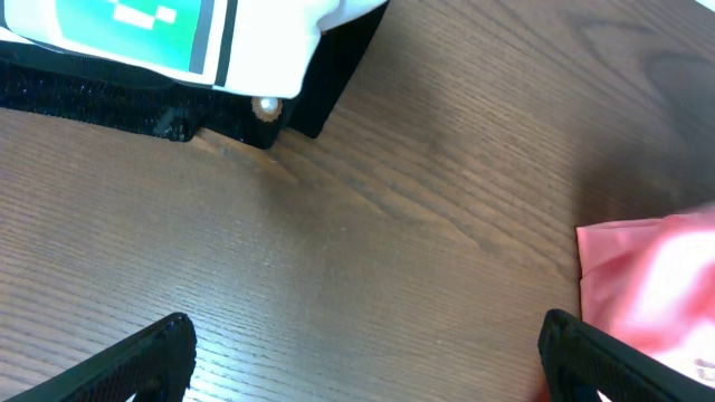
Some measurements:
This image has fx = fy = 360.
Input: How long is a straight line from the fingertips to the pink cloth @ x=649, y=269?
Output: I'd put it at 313 mm.
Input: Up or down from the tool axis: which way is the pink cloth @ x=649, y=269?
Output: It's down.
